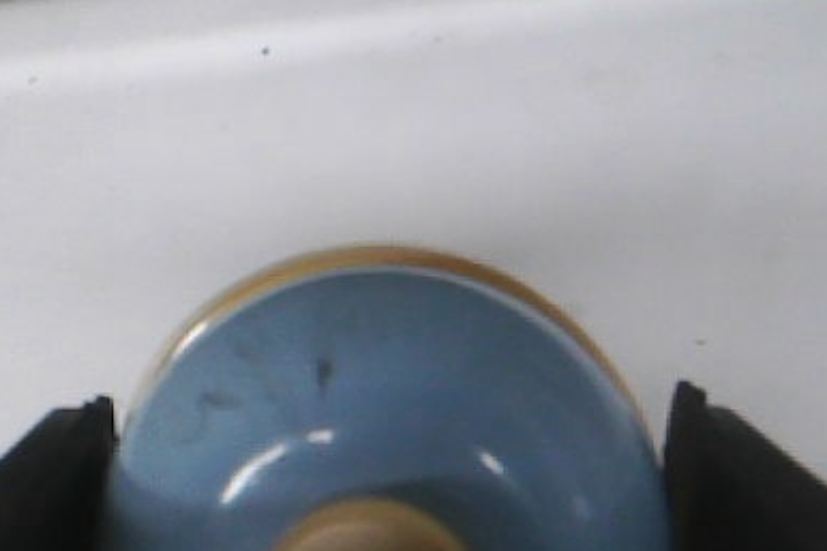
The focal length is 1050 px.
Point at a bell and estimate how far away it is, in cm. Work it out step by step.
Position in the image: (346, 417)
Opposite edges: (103, 524), (667, 524)
Apparent size = 667 - 103 = 564 px
Actual size: about 5.2 cm
Distance from the camera = focal length * actual size / apparent size = 1050 * 5.2 / 564 = 9.7 cm
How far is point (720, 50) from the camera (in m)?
0.227
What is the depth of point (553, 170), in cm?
22.5
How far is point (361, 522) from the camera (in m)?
0.086
